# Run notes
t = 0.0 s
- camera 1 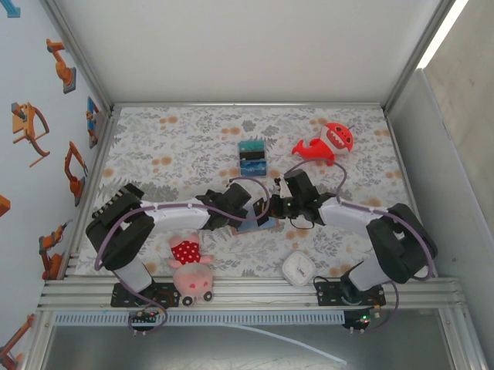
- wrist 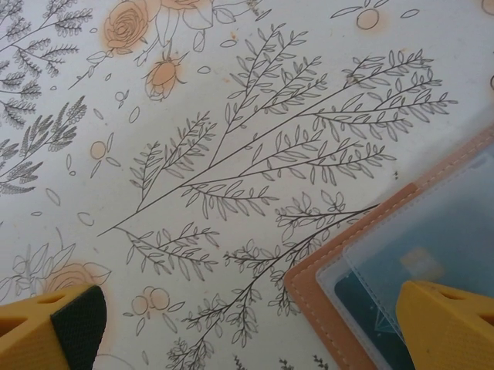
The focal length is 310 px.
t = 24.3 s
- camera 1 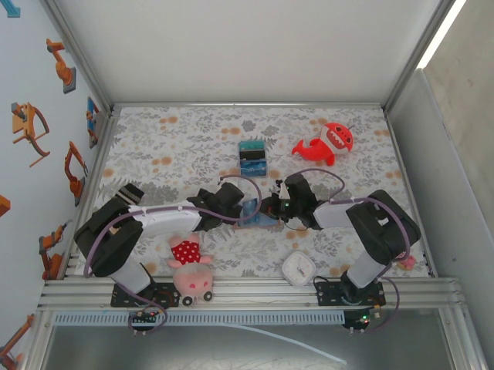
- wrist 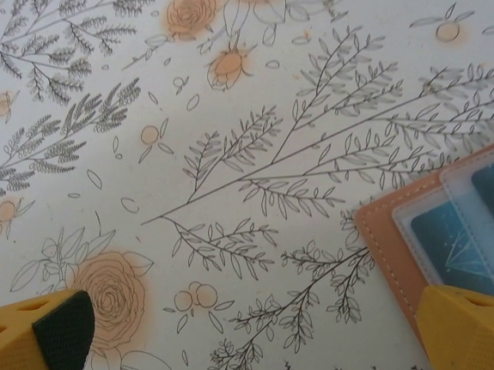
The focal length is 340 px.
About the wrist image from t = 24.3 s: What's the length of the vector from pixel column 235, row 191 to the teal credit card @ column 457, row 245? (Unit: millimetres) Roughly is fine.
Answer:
83
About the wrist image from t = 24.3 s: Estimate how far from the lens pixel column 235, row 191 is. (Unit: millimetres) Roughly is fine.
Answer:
143
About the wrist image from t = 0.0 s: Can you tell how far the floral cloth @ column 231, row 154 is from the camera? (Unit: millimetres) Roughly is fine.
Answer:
128
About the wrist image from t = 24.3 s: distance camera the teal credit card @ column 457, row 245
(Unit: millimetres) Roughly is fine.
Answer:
113
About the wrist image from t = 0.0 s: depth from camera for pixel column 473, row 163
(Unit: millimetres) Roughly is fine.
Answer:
93
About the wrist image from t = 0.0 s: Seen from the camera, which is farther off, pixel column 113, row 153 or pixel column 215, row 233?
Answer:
pixel column 113, row 153
